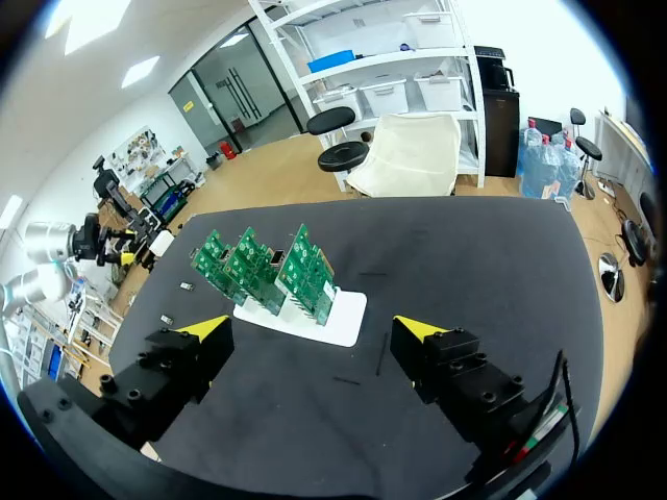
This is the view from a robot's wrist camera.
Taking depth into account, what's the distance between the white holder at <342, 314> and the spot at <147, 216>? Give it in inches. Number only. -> 116.7
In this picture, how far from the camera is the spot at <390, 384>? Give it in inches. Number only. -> 8.0
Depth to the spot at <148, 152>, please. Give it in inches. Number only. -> 112.0
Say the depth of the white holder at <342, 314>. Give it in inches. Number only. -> 11.3
